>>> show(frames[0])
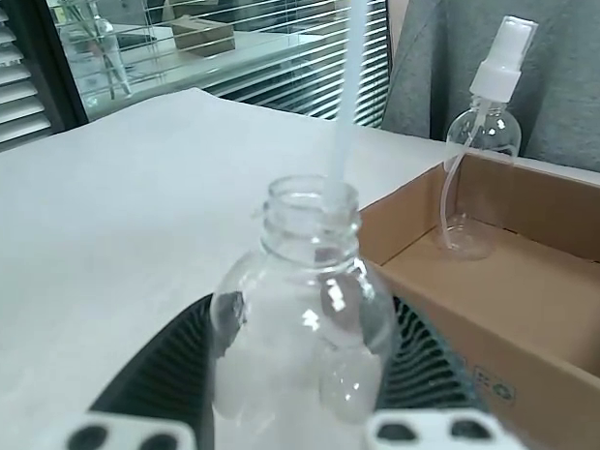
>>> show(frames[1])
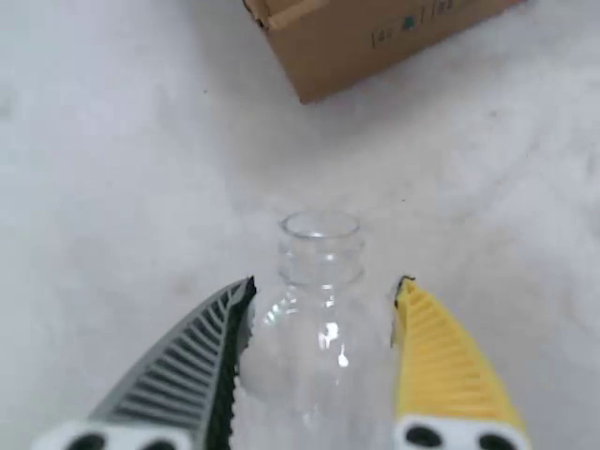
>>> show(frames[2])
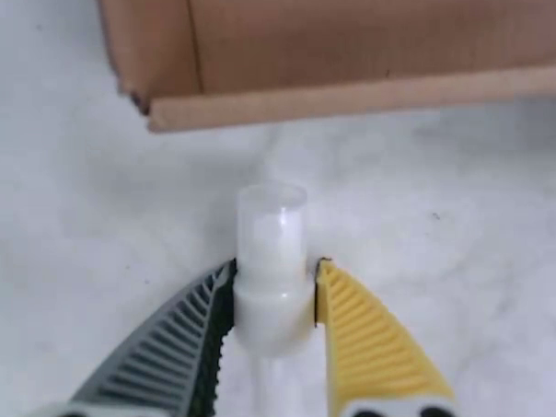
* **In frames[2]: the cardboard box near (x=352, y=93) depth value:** 64 millimeters
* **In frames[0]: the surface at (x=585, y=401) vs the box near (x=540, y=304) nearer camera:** the surface at (x=585, y=401)
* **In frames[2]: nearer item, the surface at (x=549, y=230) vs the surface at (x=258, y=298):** the surface at (x=258, y=298)
